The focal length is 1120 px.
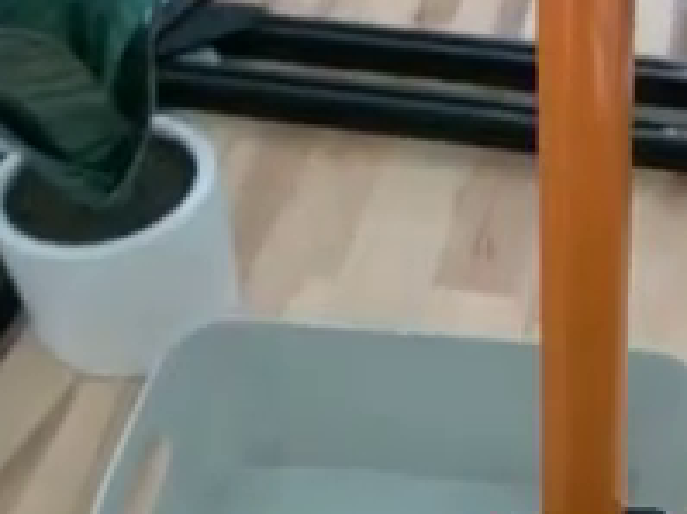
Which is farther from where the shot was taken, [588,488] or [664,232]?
[664,232]

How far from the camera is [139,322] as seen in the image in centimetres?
48.5

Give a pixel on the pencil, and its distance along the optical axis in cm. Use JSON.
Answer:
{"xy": [585, 153], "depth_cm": 8.6}

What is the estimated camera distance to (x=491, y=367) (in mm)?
399

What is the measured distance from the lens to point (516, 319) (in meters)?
0.507

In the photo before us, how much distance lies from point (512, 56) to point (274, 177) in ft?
0.489

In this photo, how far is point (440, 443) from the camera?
0.431 meters

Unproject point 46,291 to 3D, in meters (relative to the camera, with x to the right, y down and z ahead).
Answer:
(-0.120, 0.016, 0.477)

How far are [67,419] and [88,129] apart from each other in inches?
5.17

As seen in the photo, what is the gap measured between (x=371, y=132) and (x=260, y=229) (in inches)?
3.59

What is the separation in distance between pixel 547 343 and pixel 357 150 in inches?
20.44

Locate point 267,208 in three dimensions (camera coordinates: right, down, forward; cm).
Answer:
(-3.7, -2.3, 58.0)

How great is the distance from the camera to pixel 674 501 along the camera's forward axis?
39.3 cm

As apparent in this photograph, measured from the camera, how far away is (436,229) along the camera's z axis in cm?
55.8

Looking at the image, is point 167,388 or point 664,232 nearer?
point 167,388

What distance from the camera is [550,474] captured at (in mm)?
95

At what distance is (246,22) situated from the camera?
66.2 cm

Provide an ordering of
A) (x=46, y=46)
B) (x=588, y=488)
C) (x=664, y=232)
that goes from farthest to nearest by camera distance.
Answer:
1. (x=664, y=232)
2. (x=46, y=46)
3. (x=588, y=488)
